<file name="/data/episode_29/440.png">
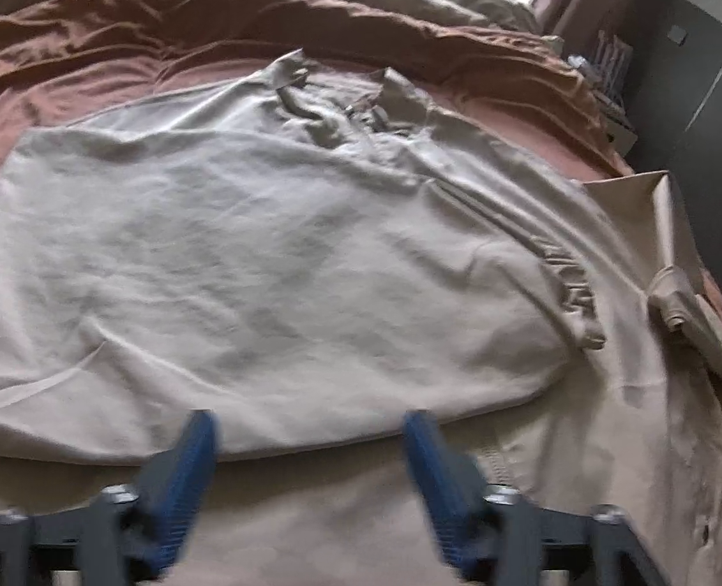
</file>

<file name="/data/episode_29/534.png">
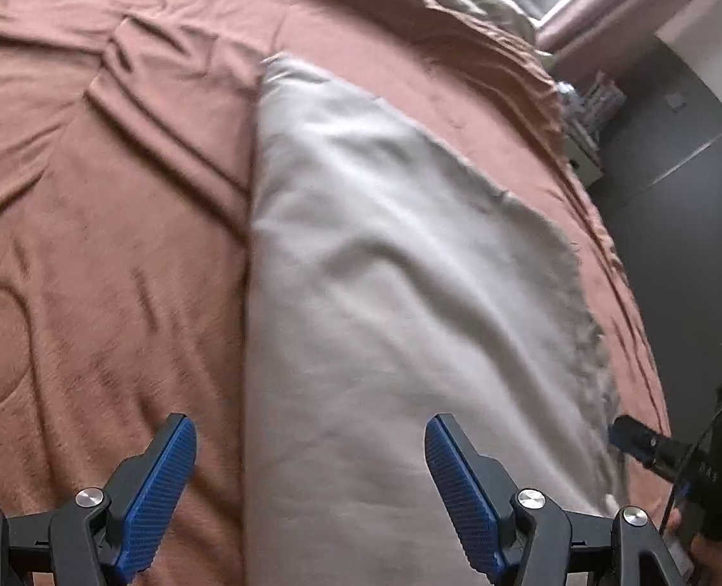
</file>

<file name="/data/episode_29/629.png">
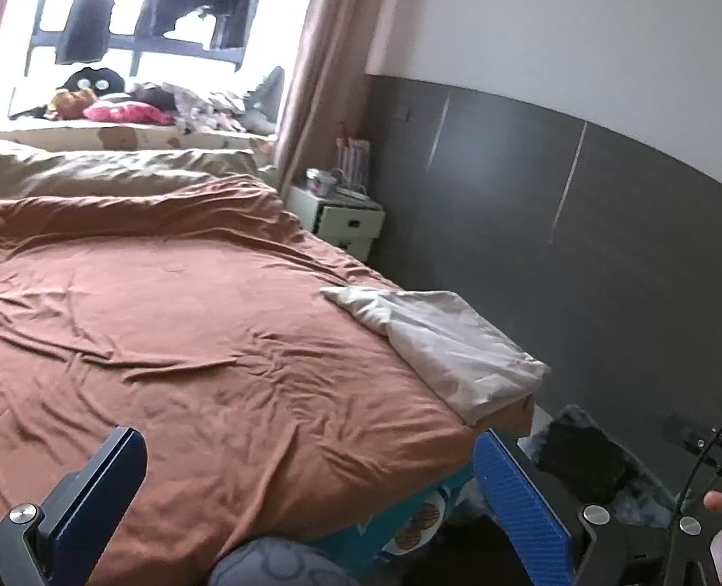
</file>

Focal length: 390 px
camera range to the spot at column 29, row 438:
306 mm.
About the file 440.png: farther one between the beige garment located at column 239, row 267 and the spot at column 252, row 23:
The spot at column 252, row 23.
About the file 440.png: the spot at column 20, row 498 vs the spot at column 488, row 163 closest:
The spot at column 20, row 498.
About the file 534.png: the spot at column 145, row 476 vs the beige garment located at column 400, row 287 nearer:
The spot at column 145, row 476.
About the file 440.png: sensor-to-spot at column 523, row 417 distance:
211 mm.
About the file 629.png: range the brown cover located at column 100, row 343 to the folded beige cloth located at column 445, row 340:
601 mm.
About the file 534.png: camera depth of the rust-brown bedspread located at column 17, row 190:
128 mm.
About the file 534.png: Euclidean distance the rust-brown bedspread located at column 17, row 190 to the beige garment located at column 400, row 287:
190 mm.
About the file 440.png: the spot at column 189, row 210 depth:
230 mm.
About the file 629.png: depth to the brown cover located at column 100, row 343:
498 mm.
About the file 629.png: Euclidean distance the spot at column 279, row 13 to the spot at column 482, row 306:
2148 mm.
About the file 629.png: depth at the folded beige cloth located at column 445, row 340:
732 mm.
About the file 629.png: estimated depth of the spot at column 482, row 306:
1724 mm.
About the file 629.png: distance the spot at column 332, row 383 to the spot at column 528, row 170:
1381 mm.
